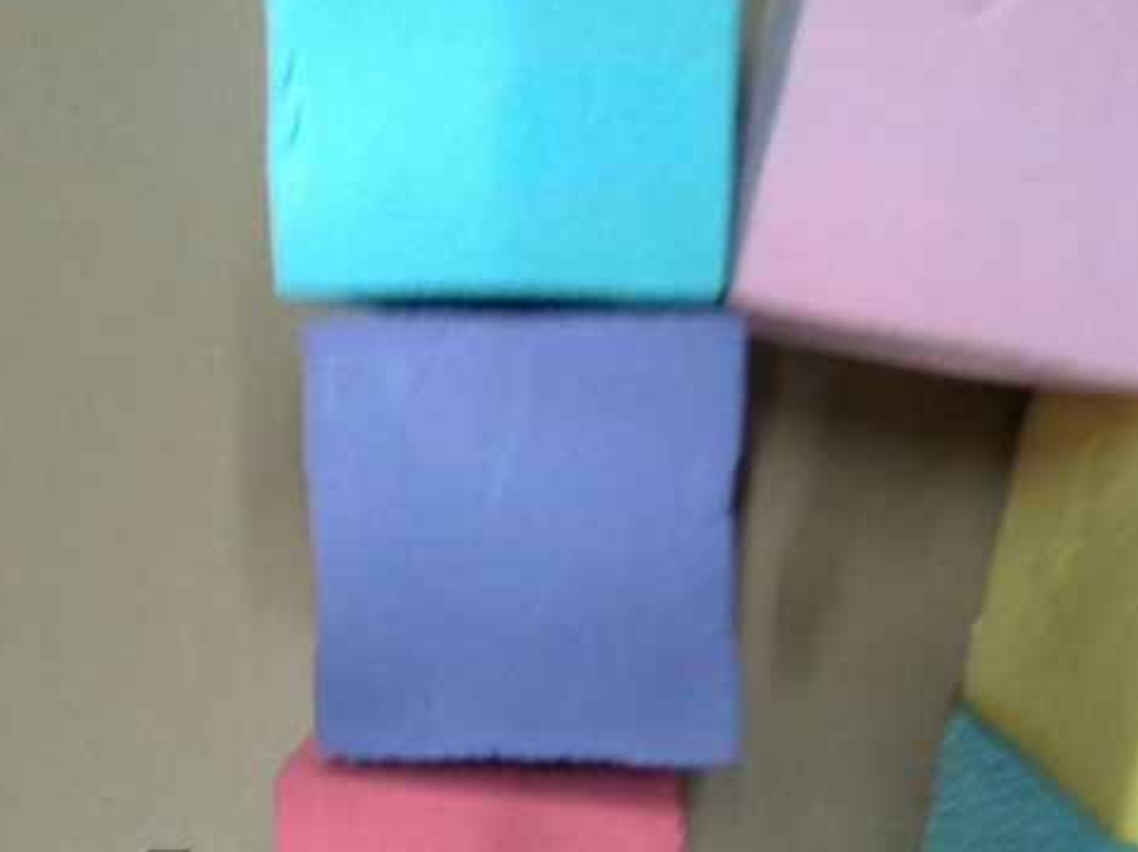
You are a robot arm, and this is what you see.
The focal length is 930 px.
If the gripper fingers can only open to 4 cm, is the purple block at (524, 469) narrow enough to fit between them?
No.
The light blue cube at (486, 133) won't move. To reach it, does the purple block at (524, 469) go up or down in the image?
Up.
